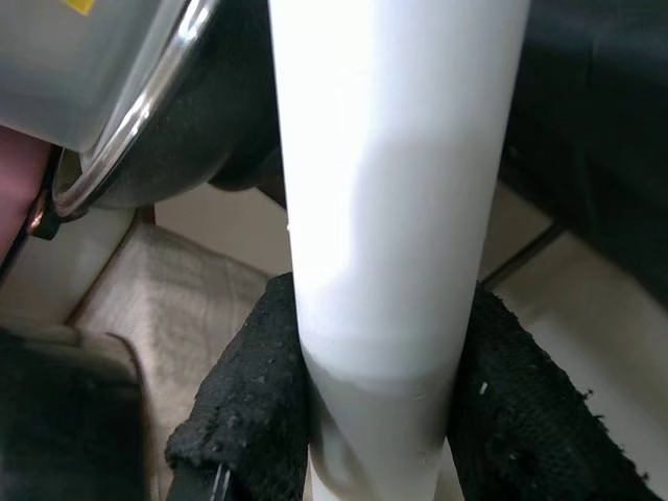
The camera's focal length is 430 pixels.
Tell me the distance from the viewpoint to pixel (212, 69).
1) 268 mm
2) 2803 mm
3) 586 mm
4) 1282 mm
1
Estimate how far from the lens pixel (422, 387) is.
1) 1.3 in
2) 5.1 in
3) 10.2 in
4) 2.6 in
4
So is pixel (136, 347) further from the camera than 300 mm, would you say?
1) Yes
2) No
1
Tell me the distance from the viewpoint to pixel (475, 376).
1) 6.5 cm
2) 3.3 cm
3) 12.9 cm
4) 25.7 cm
1
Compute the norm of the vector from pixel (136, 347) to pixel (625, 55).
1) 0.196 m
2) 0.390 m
2
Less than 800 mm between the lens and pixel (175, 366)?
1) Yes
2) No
1
